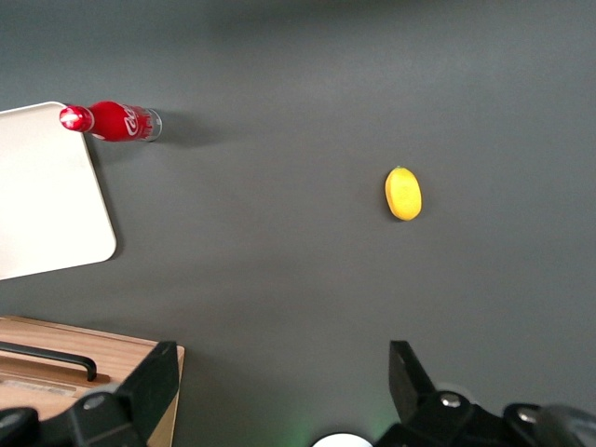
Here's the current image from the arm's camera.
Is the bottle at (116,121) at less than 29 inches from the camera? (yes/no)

Yes.

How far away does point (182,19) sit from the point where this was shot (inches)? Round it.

The depth is 21 inches.

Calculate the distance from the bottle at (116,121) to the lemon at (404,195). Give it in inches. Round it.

My estimate is 16 inches.

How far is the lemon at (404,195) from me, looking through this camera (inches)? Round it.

22 inches or so.

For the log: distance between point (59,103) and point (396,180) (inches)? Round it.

Around 21 inches.

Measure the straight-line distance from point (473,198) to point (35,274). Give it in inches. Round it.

Looks like 30 inches.

